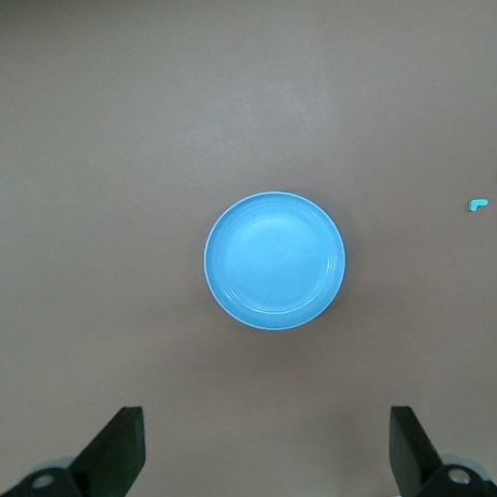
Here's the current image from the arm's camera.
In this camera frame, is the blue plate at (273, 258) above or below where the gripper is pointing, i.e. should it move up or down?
up

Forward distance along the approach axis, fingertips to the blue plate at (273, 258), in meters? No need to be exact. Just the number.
0.44

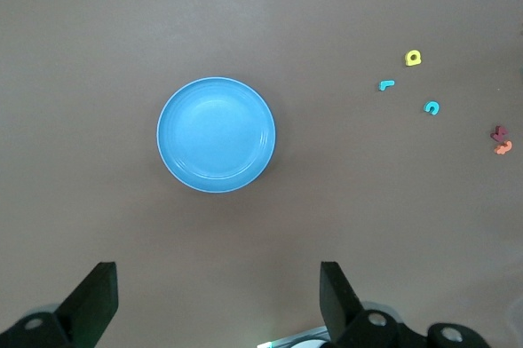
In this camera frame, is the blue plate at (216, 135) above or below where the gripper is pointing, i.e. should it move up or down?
up

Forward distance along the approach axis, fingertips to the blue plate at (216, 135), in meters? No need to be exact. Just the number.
0.43

